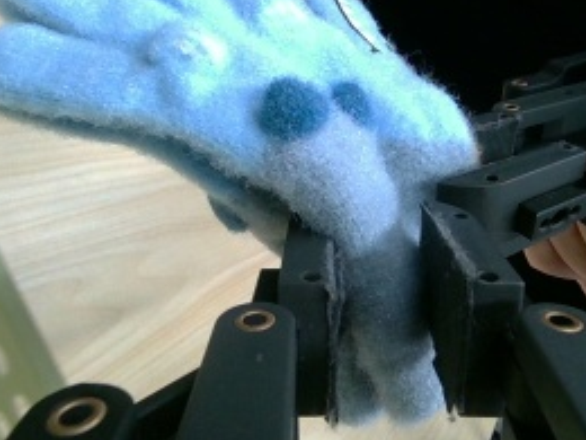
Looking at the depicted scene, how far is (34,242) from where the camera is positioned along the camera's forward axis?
0.769ft

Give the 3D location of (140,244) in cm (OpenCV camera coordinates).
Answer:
(-8.0, 1.3, 26.9)

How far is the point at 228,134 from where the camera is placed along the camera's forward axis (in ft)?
0.271

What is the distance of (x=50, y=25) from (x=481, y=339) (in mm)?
87

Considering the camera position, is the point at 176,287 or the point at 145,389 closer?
the point at 145,389

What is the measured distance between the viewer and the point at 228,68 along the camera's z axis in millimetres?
87

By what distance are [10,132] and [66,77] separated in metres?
0.201

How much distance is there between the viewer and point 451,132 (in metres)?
0.104

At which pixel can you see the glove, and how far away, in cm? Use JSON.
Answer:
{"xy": [231, 100], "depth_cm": 8.4}

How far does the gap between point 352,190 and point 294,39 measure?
0.113ft

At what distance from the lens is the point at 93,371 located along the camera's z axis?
0.223 metres

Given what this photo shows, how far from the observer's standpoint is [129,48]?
85mm

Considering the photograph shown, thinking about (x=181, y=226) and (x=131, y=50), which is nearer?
(x=131, y=50)

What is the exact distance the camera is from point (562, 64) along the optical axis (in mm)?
166

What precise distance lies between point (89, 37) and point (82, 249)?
0.180 metres

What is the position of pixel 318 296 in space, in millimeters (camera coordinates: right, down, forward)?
(4, 11, 71)

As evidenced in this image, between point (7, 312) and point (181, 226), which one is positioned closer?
point (7, 312)

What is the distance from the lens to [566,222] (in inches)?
4.58
